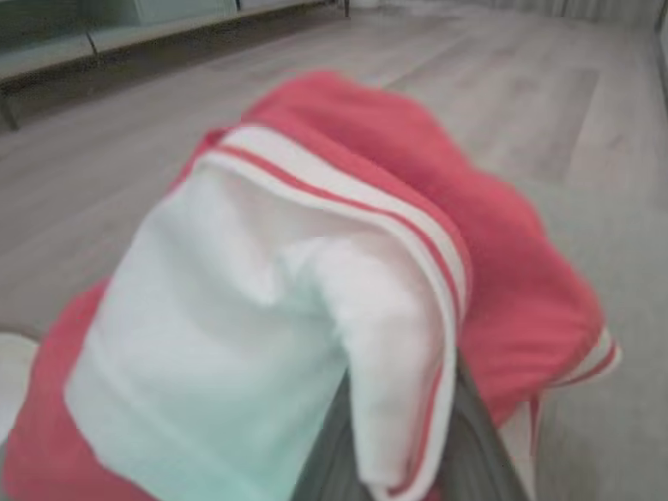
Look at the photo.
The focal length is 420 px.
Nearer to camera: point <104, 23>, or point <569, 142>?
point <569, 142>
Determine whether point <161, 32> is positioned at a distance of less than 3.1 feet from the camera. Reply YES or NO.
NO
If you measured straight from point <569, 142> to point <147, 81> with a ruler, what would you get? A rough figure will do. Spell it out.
five feet
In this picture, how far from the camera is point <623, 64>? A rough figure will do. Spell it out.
six feet
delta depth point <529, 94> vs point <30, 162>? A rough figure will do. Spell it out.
one foot
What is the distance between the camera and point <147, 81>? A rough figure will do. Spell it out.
six feet
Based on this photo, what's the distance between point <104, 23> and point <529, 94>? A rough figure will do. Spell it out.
five feet
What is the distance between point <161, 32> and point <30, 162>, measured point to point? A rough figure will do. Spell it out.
two feet
